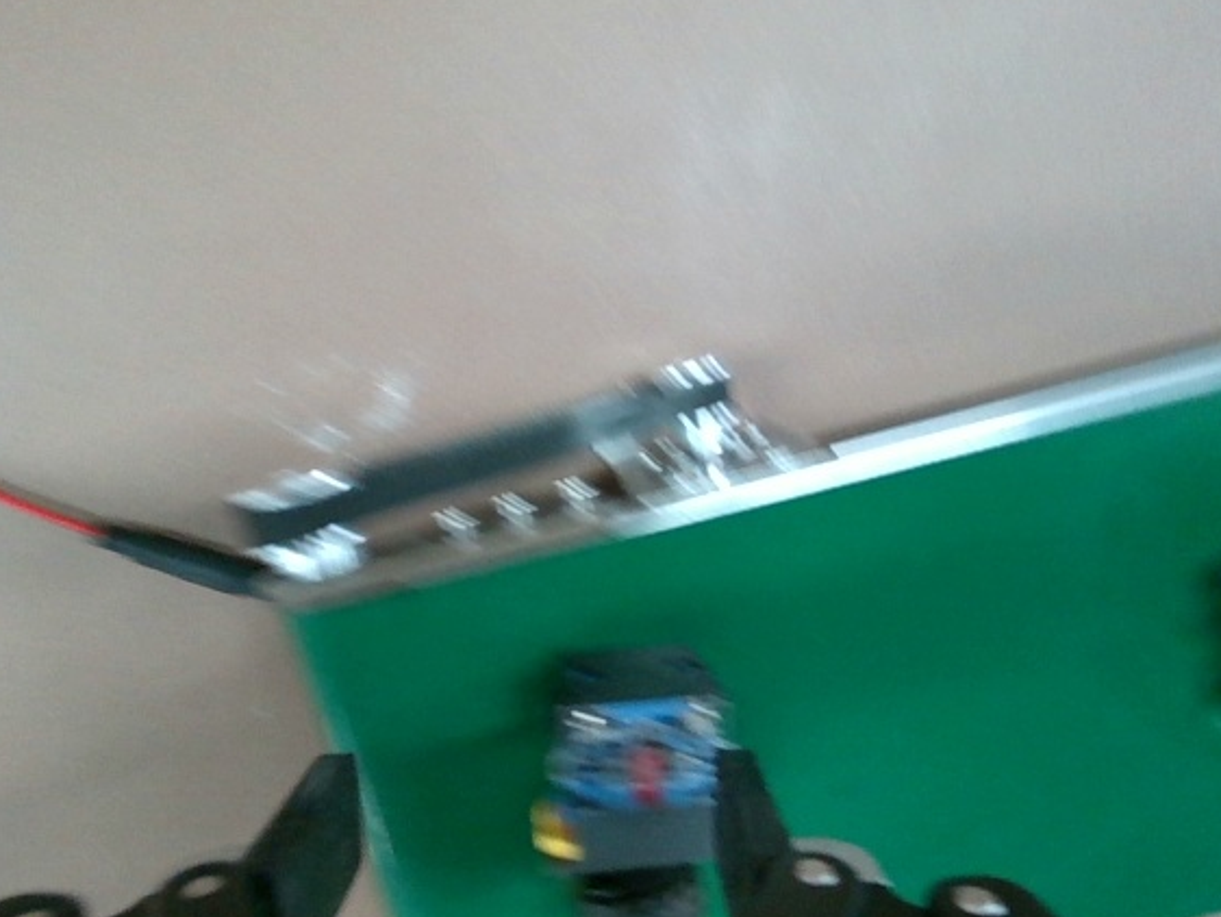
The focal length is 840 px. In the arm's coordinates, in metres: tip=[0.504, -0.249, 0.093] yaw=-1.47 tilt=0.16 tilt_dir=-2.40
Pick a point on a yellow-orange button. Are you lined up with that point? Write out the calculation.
Yellow-orange button: at (557, 835)
Going straight down, the gripper lands at: (532, 699)
Offset right in the image: about 0.004 m
Offset up in the image: about -0.021 m
Image right, in the arm's axes = (cos(yaw), sin(yaw)) = (cos(-1.47), sin(-1.47)) = (0.101, -0.995)
Image up, in the arm's axes = (-sin(yaw), cos(yaw)) = (0.995, 0.101)
Move = offset right * image right + offset up * image up = 0.004 * (0.101, -0.995) + (-0.021) * (0.995, 0.101) = (-0.020, -0.006) m
Goal = tip + move = (0.504, -0.249) + (-0.020, -0.006) = (0.484, -0.255) m
Length of the move = sqrt((-0.020)^2 + (-0.006)^2) = 0.021 m
Lined up (within 0.02 m)? 0.021 >= 0.02, so no
